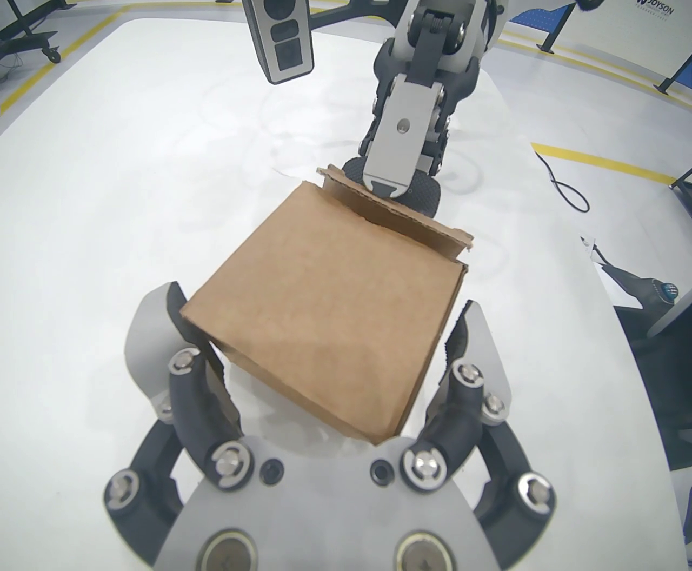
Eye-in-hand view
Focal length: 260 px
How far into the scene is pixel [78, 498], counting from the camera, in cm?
Roughly 11.7 cm.
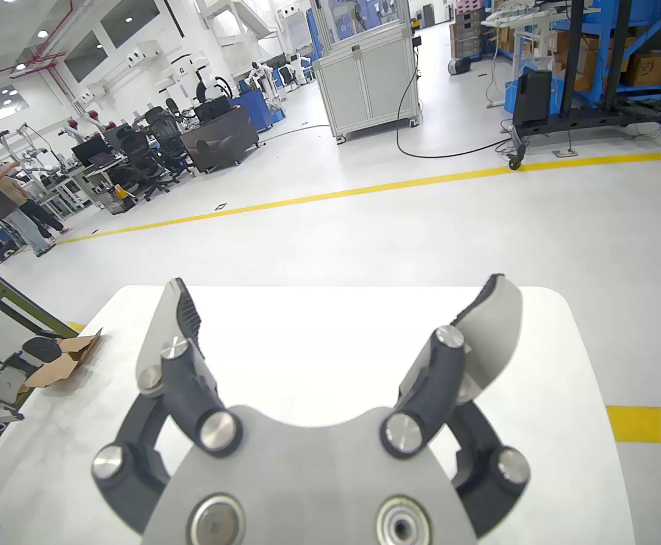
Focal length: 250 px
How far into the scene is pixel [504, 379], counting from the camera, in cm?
Roughly 26.5 cm.
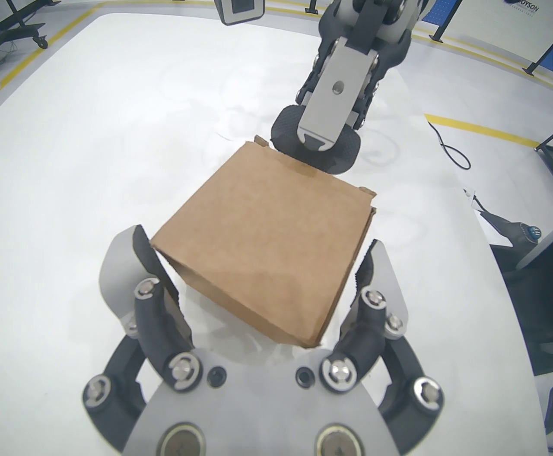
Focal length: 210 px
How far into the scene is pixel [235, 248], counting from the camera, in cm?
Roughly 9.3 cm.
